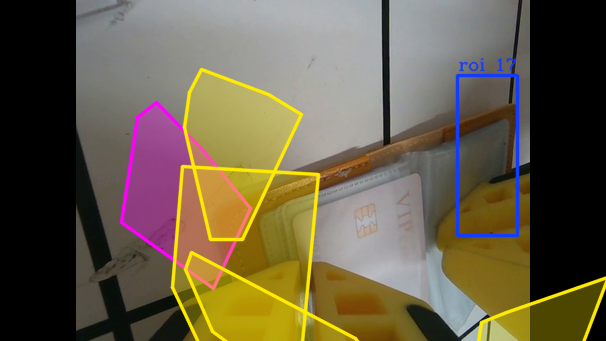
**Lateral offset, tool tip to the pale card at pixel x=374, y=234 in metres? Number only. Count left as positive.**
-0.025

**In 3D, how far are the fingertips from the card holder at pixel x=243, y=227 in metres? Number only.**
0.028

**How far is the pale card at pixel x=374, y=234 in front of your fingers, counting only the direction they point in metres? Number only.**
0.014

